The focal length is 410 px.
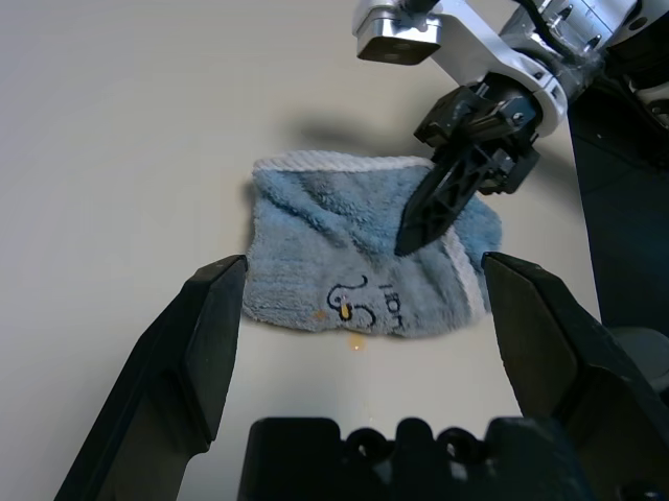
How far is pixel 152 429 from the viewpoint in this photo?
0.239ft

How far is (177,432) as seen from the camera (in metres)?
0.081

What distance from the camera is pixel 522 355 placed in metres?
0.097

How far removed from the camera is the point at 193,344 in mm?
83

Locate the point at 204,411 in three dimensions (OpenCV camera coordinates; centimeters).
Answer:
(-2.7, 3.3, 8.5)

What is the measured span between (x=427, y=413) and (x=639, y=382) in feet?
0.554

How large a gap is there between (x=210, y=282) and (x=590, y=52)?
0.267m

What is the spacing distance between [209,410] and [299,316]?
0.474 feet

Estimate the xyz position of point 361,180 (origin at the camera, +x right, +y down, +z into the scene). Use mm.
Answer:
(17, -47, 264)

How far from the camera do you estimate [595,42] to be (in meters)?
0.244

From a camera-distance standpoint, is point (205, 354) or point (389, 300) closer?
point (205, 354)

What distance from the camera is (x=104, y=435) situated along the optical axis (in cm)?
6.5

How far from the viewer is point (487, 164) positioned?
0.251m

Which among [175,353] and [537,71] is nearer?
[175,353]

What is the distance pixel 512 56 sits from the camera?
0.238 meters

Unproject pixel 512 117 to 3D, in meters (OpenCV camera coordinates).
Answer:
(0.102, -0.078, 0.235)

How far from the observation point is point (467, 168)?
0.824 ft

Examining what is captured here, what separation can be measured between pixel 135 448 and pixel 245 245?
200 millimetres

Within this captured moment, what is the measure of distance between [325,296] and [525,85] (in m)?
0.170

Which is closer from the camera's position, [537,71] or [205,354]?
[205,354]

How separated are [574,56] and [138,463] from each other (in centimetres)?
29.0
